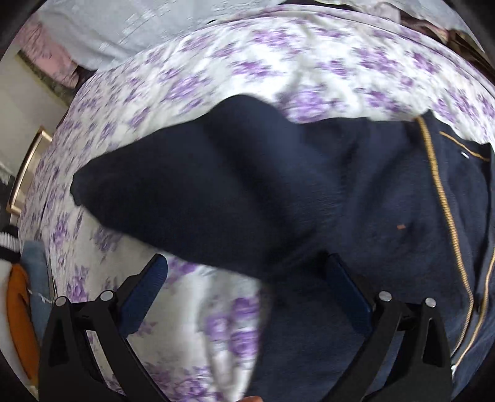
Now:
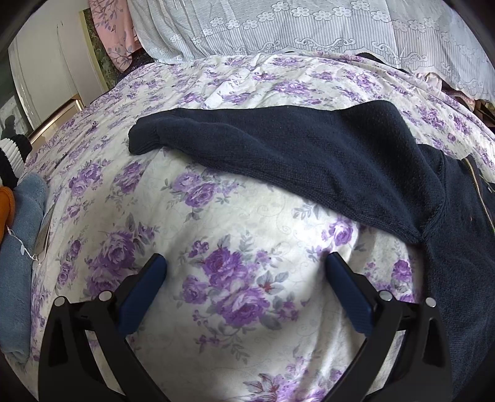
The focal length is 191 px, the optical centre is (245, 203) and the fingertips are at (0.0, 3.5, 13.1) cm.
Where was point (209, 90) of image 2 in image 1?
[122, 113]
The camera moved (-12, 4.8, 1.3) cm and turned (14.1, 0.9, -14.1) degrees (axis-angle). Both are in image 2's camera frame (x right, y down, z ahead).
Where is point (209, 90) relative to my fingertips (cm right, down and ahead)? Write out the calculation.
Match in image 1: (122, 113)
Lens distortion: too large to triangulate
Depth by eye ~ 26.5 cm
Right of the camera ~ -5.8 cm
Down from the camera ~ -18.3 cm
From the fingertips = (right, down, depth) - fingertips = (-5.8, -18.3, 26.5) - (0.0, 3.5, 13.1) = (-5.8, -21.8, 13.4) cm
Between the fingers? no
